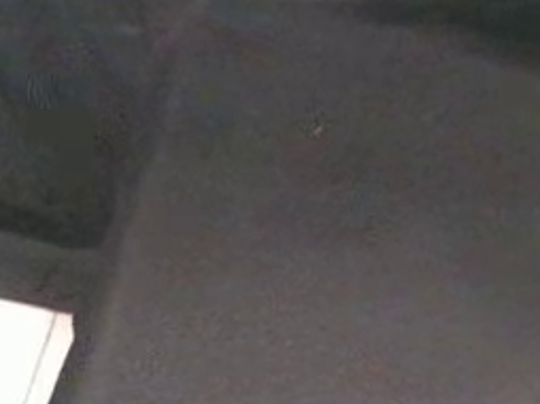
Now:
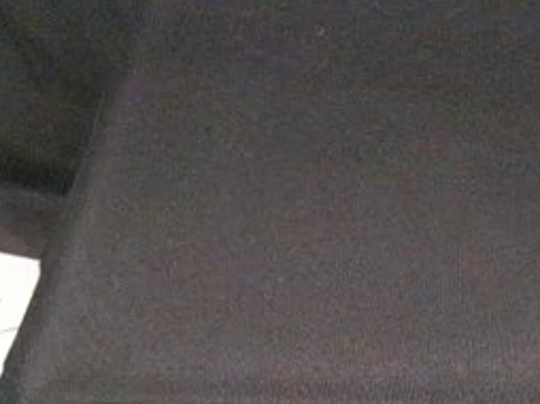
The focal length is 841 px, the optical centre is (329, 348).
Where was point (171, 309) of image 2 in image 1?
[195, 368]
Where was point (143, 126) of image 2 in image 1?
[167, 209]
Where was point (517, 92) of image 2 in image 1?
[483, 187]
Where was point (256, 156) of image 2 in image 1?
[264, 237]
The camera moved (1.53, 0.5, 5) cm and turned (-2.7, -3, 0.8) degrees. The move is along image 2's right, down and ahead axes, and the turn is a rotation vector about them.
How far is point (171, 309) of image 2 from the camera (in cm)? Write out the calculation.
Same point in image 1: (195, 368)
Lens distortion: small
With the camera's turn undone = (195, 368) rotated by (2.7, 3, -0.8) degrees = (240, 330)
Disparity in x = 240 - 171 = 69 px
Pixels from centre = 240 - 329 = -89 px
Depth = (focal length × move right - pixels from centre × move ahead) / disparity = (841 × 1.53 - (-89) × 5) / 69 = (1286.73 - (-445)) / 69 = 1731.73 / 69 = 25.1 cm
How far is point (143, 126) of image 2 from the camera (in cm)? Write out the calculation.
Same point in image 1: (167, 209)
Lens distortion: small
With the camera's turn undone = (167, 209) rotated by (2.7, 3, -0.8) degrees = (209, 171)
Disparity in x = 209 - 143 = 66 px
Pixels from centre = 209 - 329 = -120 px
Depth = (focal length × move right - pixels from centre × move ahead) / disparity = (841 × 1.53 - (-120) × 5) / 66 = (1286.73 - (-600)) / 66 = 1886.73 / 66 = 28.6 cm
